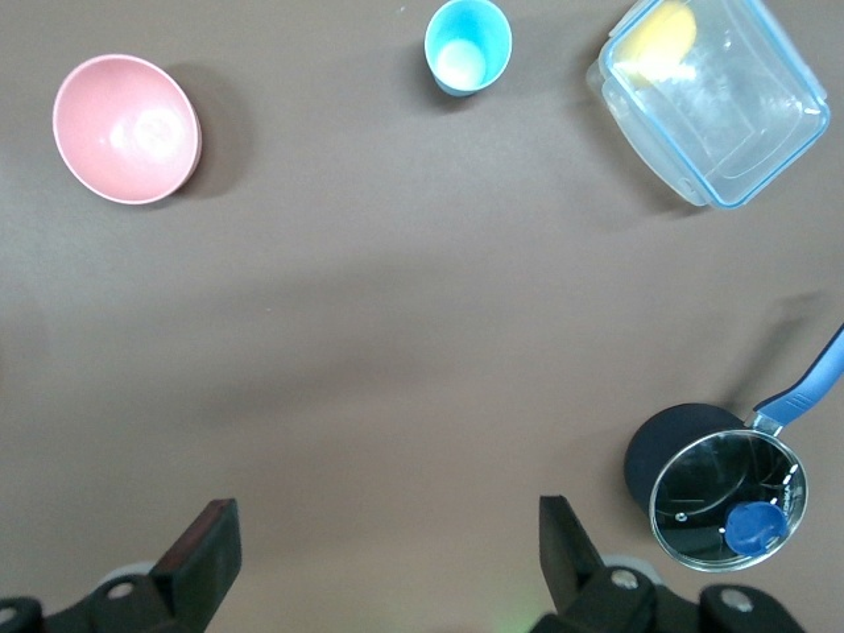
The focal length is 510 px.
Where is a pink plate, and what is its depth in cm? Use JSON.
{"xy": [127, 132], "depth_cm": 51.9}
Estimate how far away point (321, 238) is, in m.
0.560
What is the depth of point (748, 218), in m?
0.560
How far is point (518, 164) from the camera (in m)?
0.546
